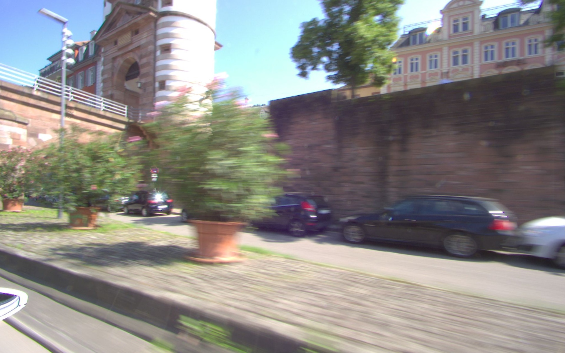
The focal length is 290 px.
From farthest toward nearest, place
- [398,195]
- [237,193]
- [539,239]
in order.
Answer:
1. [398,195]
2. [539,239]
3. [237,193]

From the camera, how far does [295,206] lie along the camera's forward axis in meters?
9.91

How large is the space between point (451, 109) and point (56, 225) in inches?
505

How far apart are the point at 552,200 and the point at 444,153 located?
3.08m

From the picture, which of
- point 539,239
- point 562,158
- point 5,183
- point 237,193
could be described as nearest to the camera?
point 237,193

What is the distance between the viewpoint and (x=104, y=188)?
24.3 ft

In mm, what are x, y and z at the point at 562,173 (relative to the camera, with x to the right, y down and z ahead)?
(7963, -235, 8225)

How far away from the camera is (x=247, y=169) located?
3960mm

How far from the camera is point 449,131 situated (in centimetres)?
984

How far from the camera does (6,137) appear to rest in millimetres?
15491

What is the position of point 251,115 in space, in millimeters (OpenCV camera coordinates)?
(-497, -999, 4515)

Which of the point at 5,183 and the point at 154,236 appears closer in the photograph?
the point at 154,236

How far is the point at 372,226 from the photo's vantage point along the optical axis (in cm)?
818

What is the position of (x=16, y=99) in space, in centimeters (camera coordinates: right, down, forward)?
(-1536, -457, 1663)

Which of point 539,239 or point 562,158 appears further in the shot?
point 562,158

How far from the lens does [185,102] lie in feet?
13.2

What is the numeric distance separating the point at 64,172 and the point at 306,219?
680 centimetres

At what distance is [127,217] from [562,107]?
762 inches

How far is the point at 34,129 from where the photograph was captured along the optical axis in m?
17.4

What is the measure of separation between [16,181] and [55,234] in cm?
980

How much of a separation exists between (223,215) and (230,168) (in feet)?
3.06

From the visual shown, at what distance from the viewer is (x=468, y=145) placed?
9508mm

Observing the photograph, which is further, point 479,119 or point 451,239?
point 479,119
